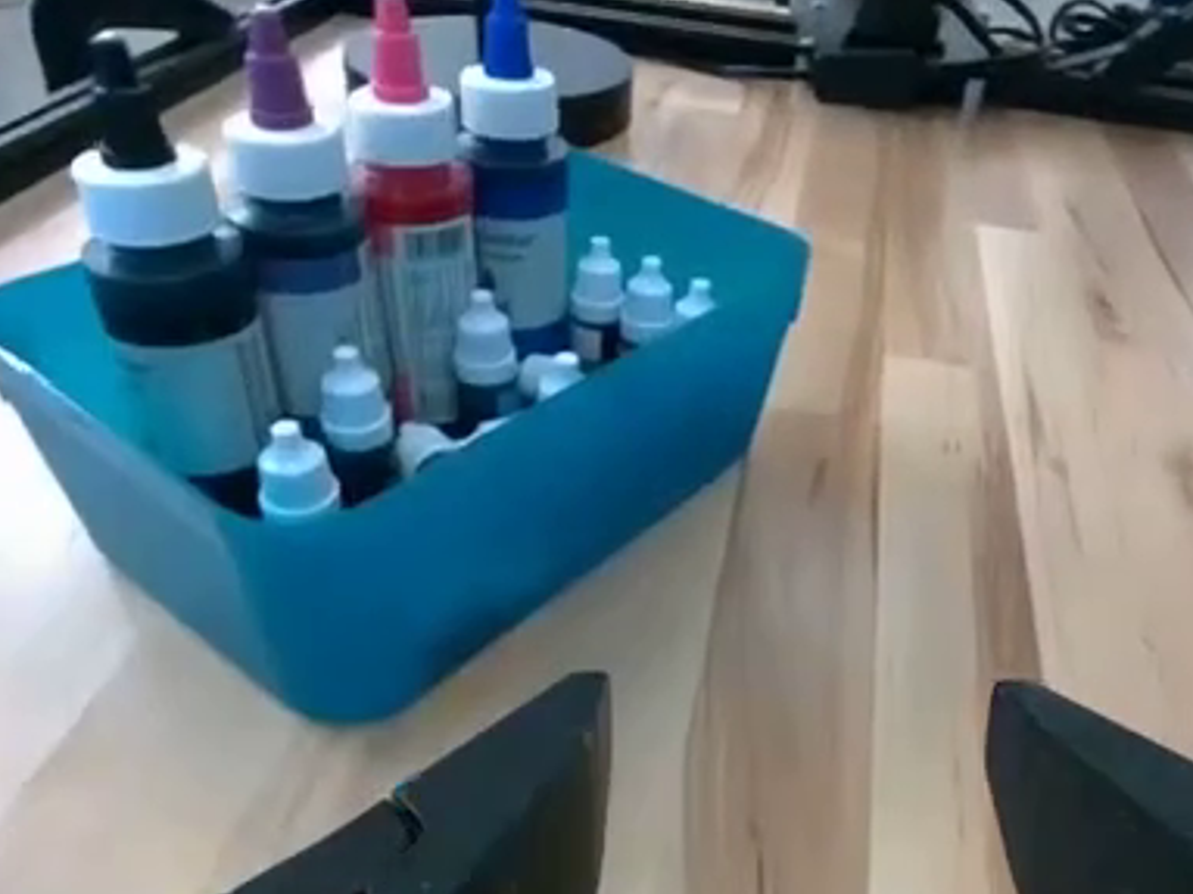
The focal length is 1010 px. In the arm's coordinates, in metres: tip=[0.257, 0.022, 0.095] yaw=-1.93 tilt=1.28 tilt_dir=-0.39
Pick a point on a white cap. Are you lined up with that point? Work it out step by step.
White cap: pixel (356, 415)
Going straight down, the gripper lands: below the image
Gap right in the image ≈ -0.102 m
Gap up in the image ≈ 0.155 m
Image right, in the arm's axes = (cos(yaw), sin(yaw)) = (cos(-1.93), sin(-1.93)) = (-0.352, -0.936)
Image up, in the arm's axes = (-sin(yaw), cos(yaw)) = (0.936, -0.352)
Move = gap right × image right + gap up × image up = -0.102 × (-0.352, -0.936) + 0.155 × (0.936, -0.352) = (0.181, 0.041) m
New position = tip + move = (0.257, 0.022) + (0.181, 0.041) = (0.438, 0.063) m
Length of the move = √(0.181² + 0.041²) = 0.186 m
Lined up (within 0.02 m)? 0.186 ≥ 0.02, so no
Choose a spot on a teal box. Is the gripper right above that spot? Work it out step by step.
Teal box: pixel (350, 605)
Going straight down, the gripper lands: below the image
Gap right in the image ≈ -0.082 m
Gap up in the image ≈ 0.081 m
Image right, in the arm's axes = (cos(yaw), sin(yaw)) = (cos(-1.93), sin(-1.93)) = (-0.352, -0.936)
Image up, in the arm's axes = (-sin(yaw), cos(yaw)) = (0.936, -0.352)
Move = gap right × image right + gap up × image up = -0.082 × (-0.352, -0.936) + 0.081 × (0.936, -0.352) = (0.105, 0.048) m
New position = tip + move = (0.257, 0.022) + (0.105, 0.048) = (0.362, 0.070) m
Length of the move = √(0.105² + 0.048²) = 0.115 m
Lined up (within 0.02 m)? 0.115 ≥ 0.02, so no
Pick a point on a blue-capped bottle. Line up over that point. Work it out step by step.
Blue-capped bottle: pixel (515, 151)
Going straight down, the gripper lands: below the image
Gap right in the image ≈ -0.072 m
Gap up in the image ≈ 0.228 m
Image right, in the arm's axes = (cos(yaw), sin(yaw)) = (cos(-1.93), sin(-1.93)) = (-0.352, -0.936)
Image up, in the arm's axes = (-sin(yaw), cos(yaw)) = (0.936, -0.352)
Move = gap right × image right + gap up × image up = -0.072 × (-0.352, -0.936) + 0.228 × (0.936, -0.352) = (0.239, -0.013) m
New position = tip + move = (0.257, 0.022) + (0.239, -0.013) = (0.496, 0.009) m
Length of the move = √(0.239² + (-0.013)²) = 0.239 m
Lined up already (within 0.02 m)? 0.239 ≥ 0.02, so no
